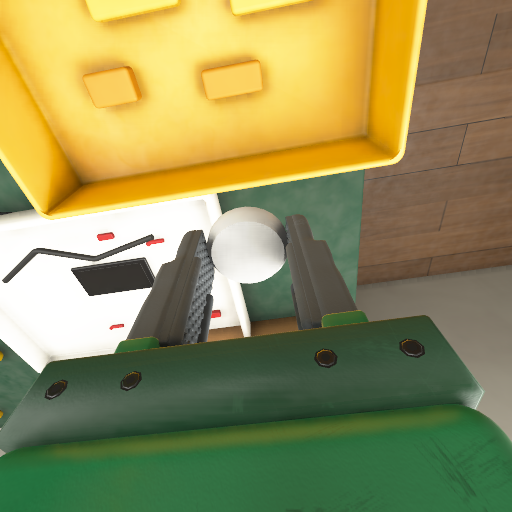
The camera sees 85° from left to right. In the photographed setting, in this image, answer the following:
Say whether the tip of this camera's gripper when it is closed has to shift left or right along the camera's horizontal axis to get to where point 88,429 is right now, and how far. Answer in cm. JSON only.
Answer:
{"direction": "left", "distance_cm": 2.8}

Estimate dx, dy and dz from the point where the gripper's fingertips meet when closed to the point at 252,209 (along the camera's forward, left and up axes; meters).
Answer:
(-0.013, -0.003, 0.017)

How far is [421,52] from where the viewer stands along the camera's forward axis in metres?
1.042

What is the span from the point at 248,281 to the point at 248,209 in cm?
4.0

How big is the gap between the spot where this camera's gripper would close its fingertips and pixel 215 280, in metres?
0.531

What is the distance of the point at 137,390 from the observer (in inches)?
2.36

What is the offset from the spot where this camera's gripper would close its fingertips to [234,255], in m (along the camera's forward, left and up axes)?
(-0.009, 0.007, -0.006)

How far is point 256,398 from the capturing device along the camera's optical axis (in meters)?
0.054

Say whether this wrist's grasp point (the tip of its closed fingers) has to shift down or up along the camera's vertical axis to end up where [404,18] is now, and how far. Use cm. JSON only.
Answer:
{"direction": "up", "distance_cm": 27.0}

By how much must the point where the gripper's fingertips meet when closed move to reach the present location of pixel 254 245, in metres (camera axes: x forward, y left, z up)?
(-0.012, -0.004, -0.001)

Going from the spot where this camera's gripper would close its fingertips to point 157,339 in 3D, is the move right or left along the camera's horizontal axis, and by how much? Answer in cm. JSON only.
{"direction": "left", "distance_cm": 2.6}

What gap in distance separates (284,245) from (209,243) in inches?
1.52

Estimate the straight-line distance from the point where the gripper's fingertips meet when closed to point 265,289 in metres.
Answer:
0.562

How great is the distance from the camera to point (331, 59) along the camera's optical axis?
1.388ft

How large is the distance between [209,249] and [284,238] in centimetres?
3.9

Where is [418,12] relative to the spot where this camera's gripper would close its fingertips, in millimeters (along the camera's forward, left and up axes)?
(148, -179, 256)

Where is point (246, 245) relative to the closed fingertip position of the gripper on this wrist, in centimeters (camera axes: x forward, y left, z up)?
(-1.2, 0.0, -0.1)

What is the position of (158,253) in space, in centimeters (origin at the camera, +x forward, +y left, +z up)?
(62.2, 21.7, 0.6)

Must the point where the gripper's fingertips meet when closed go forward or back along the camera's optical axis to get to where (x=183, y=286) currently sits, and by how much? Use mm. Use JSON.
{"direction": "back", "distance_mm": 47}

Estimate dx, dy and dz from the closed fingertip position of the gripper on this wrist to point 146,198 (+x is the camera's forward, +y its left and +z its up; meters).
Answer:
(0.266, 0.160, 0.080)
